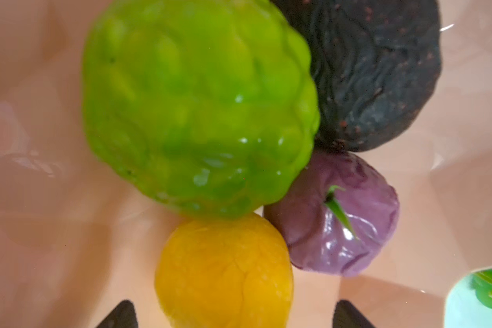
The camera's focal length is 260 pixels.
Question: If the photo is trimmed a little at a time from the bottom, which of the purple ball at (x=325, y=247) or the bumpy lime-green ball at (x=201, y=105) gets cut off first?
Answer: the purple ball

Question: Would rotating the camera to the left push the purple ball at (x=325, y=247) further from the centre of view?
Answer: yes

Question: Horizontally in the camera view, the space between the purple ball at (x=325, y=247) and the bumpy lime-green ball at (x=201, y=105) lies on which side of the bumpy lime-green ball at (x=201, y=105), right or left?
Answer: right

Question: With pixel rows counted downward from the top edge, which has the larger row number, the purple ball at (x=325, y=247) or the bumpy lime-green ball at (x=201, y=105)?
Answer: the purple ball

